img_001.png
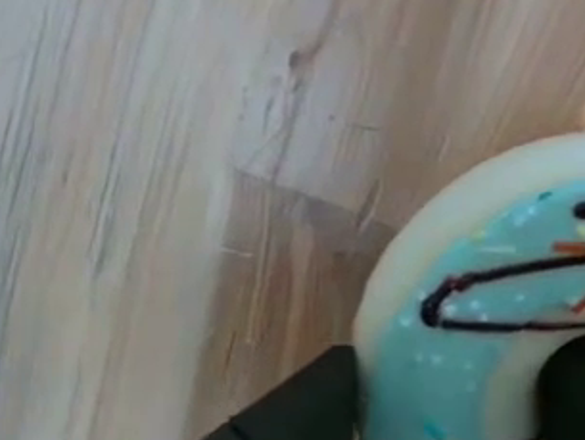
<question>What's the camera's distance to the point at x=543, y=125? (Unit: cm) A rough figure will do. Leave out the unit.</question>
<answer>11</answer>
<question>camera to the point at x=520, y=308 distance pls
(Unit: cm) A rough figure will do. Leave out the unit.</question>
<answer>9</answer>
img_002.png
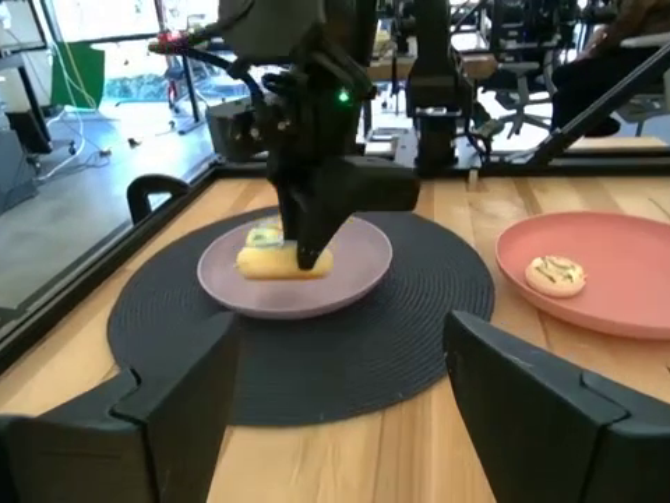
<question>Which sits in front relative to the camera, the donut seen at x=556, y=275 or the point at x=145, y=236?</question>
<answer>donut seen at x=556, y=275</answer>
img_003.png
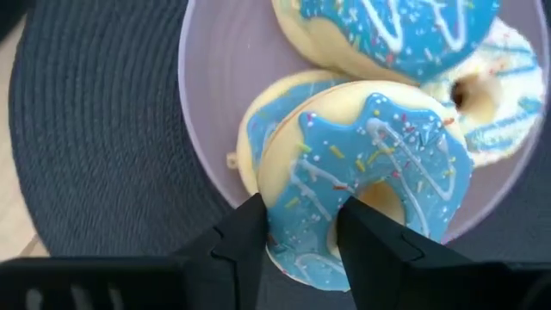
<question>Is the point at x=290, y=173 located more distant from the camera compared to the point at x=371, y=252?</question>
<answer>yep</answer>
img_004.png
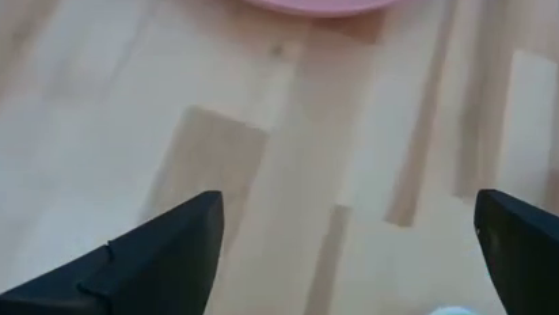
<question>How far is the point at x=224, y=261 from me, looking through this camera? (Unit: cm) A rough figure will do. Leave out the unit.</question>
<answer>22</answer>
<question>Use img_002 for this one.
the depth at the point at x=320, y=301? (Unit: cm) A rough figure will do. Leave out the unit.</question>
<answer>43</answer>
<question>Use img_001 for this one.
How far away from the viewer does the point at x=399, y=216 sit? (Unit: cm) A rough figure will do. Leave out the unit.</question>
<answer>12</answer>
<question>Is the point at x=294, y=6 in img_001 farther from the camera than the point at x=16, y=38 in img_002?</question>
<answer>nope</answer>
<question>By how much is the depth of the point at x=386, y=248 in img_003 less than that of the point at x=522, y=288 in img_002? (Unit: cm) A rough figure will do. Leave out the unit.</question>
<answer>34</answer>
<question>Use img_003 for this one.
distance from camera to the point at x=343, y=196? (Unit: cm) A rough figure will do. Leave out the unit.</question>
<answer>10</answer>
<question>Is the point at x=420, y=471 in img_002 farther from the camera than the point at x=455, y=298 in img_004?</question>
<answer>yep</answer>
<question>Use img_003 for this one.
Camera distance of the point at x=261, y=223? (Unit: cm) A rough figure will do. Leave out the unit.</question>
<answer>9</answer>
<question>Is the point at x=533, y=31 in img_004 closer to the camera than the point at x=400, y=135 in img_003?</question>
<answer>nope</answer>
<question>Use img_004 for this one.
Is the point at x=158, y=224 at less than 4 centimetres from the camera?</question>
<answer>nope</answer>
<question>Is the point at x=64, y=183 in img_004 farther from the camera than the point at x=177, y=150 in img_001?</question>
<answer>yep</answer>
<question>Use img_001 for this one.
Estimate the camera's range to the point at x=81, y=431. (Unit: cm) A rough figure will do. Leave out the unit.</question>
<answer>14</answer>
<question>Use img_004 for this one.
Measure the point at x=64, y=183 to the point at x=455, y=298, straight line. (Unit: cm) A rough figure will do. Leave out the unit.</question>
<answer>21</answer>
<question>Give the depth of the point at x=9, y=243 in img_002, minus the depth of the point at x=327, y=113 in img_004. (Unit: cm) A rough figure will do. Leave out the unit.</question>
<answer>252</answer>
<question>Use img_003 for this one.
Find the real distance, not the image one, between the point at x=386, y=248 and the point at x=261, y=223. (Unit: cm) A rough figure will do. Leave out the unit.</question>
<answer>4</answer>
